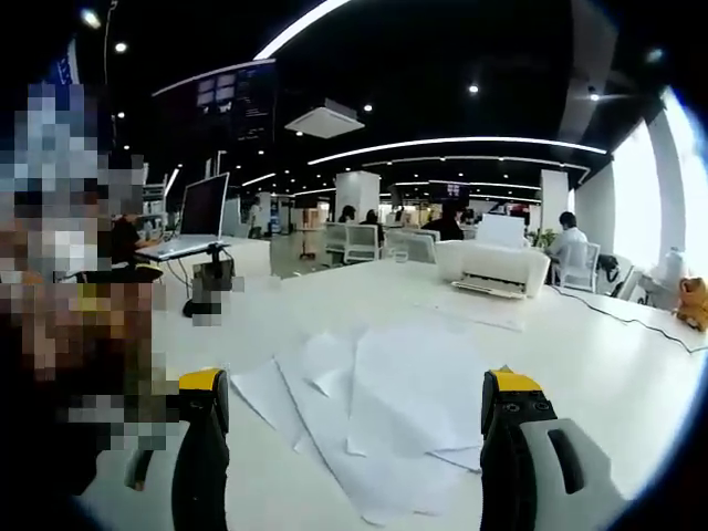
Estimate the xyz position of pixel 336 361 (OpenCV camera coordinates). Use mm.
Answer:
(-26, 137, 328)

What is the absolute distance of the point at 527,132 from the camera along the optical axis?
276.9cm

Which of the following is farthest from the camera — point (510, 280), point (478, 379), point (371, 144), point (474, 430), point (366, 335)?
point (371, 144)

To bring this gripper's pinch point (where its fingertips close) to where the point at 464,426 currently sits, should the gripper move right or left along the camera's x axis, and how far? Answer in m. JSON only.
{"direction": "right", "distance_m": 0.108}

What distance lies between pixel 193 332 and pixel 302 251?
5102 mm

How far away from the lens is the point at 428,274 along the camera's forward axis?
0.924 meters

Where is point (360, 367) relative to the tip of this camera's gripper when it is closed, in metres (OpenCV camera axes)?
(-0.003, 0.084, 0.181)

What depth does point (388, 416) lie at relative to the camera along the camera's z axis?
216mm

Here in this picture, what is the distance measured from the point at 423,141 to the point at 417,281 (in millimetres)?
4157

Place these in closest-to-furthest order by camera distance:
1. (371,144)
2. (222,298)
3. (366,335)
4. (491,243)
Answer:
(366,335), (222,298), (491,243), (371,144)

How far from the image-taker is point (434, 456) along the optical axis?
156mm

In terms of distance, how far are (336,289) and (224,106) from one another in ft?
2.598

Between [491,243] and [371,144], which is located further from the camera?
[371,144]

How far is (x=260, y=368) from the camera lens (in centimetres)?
29.7

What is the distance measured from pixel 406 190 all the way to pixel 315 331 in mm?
5231

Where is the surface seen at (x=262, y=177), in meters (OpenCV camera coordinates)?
(-2.285, -2.290, 5.179)

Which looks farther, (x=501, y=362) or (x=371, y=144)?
(x=371, y=144)

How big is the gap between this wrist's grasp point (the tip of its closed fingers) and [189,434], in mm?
104

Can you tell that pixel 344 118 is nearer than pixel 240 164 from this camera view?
Yes

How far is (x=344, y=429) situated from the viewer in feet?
0.652

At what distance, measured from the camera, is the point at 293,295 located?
0.630 m

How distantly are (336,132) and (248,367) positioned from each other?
12.904ft

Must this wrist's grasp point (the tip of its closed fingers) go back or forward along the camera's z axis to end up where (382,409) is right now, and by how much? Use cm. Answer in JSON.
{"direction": "forward", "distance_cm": 9.9}

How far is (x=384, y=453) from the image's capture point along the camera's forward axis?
0.168 metres

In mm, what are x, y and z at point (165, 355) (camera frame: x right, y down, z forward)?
(-320, 147, 277)

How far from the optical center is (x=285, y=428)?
19.6 centimetres

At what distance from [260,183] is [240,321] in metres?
5.692
